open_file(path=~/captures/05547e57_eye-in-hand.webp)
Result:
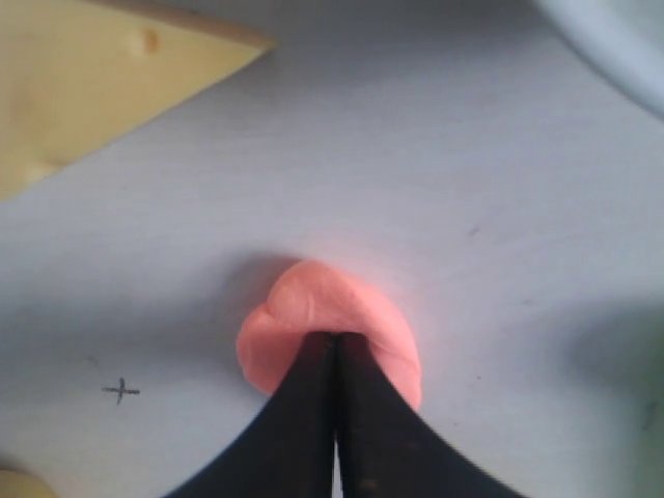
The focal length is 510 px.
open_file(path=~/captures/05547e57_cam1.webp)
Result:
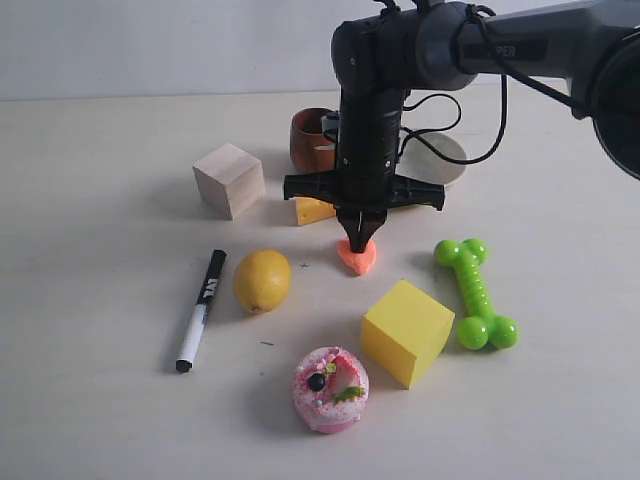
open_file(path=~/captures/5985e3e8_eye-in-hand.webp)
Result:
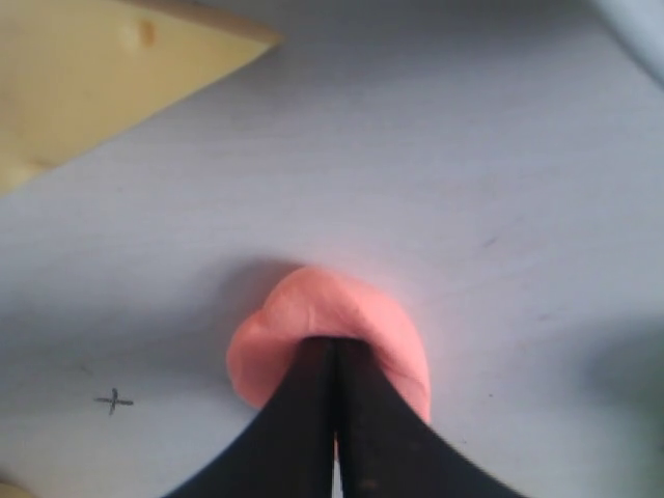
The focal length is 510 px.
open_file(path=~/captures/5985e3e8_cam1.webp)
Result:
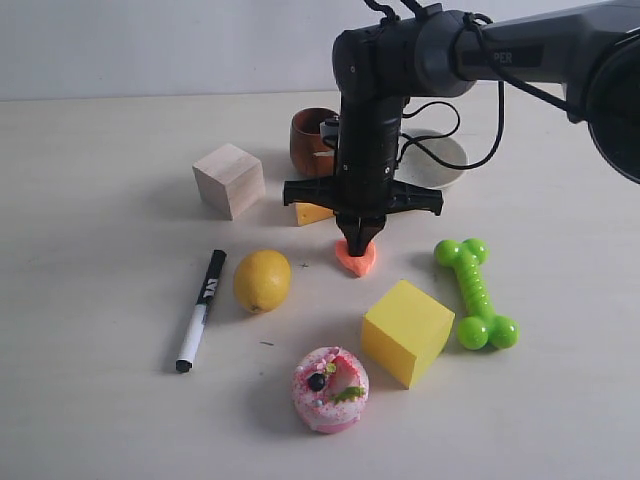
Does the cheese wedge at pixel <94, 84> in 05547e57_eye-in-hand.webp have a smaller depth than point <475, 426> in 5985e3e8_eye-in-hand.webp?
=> Yes.
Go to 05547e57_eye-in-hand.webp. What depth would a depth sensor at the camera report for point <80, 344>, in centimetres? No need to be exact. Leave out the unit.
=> 14
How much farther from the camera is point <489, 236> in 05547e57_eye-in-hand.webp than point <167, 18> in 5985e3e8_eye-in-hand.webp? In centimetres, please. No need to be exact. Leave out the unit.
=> 6
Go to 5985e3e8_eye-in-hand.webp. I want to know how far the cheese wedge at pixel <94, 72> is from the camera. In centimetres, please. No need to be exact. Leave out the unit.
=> 7
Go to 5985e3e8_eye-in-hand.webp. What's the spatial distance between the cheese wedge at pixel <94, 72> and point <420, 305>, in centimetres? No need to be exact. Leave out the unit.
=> 9
